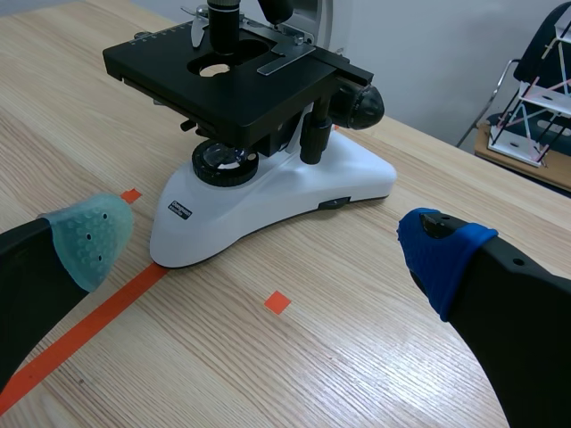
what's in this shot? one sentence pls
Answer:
A white and black microscope sits on a light wood table marked with orange-red tape, with two dark gripper fingers, one with a teal tip and one with a blue tip, in the foreground.
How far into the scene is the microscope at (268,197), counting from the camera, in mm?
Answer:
357
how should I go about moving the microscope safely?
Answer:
Grip it by its sturdy arm, support the base, and keep off the stage and lenses.
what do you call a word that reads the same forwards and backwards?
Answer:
It's called a palindrome, like "level".
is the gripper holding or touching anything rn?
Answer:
No, nothing
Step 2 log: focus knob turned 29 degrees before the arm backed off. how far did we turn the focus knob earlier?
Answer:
29 degrees
